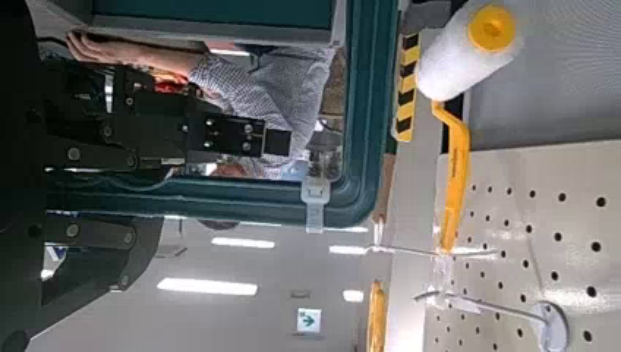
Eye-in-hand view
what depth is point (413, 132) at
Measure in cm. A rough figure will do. 214
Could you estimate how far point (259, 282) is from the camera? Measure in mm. 3478
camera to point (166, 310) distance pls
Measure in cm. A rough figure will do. 328
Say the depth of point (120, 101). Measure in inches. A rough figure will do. 10
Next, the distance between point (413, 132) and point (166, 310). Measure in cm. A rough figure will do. 299
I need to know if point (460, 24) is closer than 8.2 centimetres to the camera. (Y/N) N
